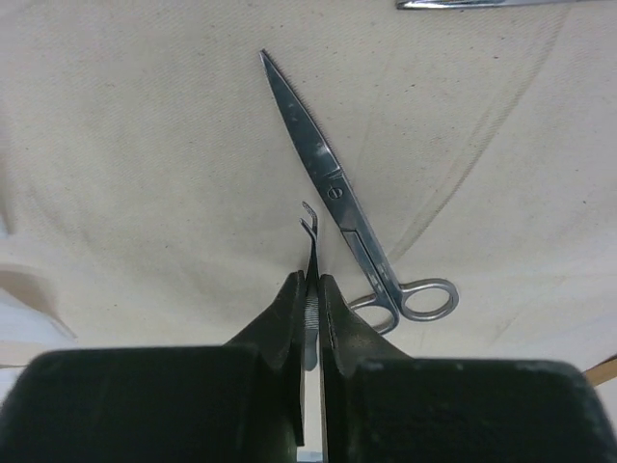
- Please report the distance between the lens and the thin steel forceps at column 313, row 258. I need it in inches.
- 5.7 inches
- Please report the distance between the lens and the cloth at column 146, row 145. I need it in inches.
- 4.4 inches
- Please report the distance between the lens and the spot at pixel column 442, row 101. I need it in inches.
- 4.2 inches
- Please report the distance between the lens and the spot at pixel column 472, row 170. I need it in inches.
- 4.8 inches
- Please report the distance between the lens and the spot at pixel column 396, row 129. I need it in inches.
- 4.4 inches
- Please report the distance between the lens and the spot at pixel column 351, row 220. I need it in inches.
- 5.3 inches
